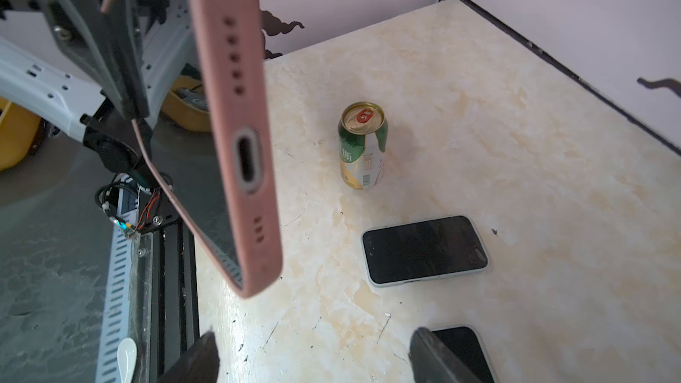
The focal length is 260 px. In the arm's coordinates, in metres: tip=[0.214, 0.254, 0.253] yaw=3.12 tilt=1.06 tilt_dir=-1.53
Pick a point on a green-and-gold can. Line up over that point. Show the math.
Green-and-gold can: at (364, 126)
Where the gripper would land: (334, 369)
Error right in the image ≈ 0.054 m
Error up in the image ≈ 0.233 m
Image right, in the arm's axes = (cos(yaw), sin(yaw)) = (cos(3.12), sin(3.12)) = (-1.000, 0.022)
Image up, in the arm's axes = (-sin(yaw), cos(yaw)) = (-0.022, -1.000)
Move = error right · image right + error up · image up = 0.054 · (-1.000, 0.022) + 0.233 · (-0.022, -1.000) = (-0.059, -0.232) m
Goal = tip + move = (0.214, 0.254) + (-0.059, -0.232) = (0.155, 0.022) m
Length of the move = √((-0.059)² + (-0.232)²) = 0.239 m
Lined up before the move (within 0.02 m)? 0.239 ≥ 0.02, so no
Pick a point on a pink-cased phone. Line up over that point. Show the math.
Pink-cased phone: at (233, 104)
Where the gripper would land: (334, 369)
Error right in the image ≈ -0.004 m
Error up in the image ≈ 0.024 m
Image right, in the arm's axes = (cos(yaw), sin(yaw)) = (cos(3.12), sin(3.12)) = (-1.000, 0.022)
Image up, in the arm's axes = (-sin(yaw), cos(yaw)) = (-0.022, -1.000)
Move = error right · image right + error up · image up = -0.004 · (-1.000, 0.022) + 0.024 · (-0.022, -1.000) = (0.003, -0.024) m
Goal = tip + move = (0.214, 0.254) + (0.003, -0.024) = (0.217, 0.230) m
Length of the move = √(0.003² + (-0.024)²) = 0.024 m
Lined up before the move (within 0.02 m)? 0.024 ≥ 0.02, so no
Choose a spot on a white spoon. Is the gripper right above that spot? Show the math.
White spoon: at (128, 348)
Where the gripper would land: (334, 369)
Error right in the image ≈ -0.254 m
Error up in the image ≈ 0.023 m
Image right, in the arm's axes = (cos(yaw), sin(yaw)) = (cos(3.12), sin(3.12)) = (-1.000, 0.022)
Image up, in the arm's axes = (-sin(yaw), cos(yaw)) = (-0.022, -1.000)
Move = error right · image right + error up · image up = -0.254 · (-1.000, 0.022) + 0.023 · (-0.022, -1.000) = (0.253, -0.029) m
Goal = tip + move = (0.214, 0.254) + (0.253, -0.029) = (0.467, 0.225) m
Length of the move = √(0.253² + (-0.029)²) = 0.255 m
Lined up (within 0.02 m)? 0.255 ≥ 0.02, so no
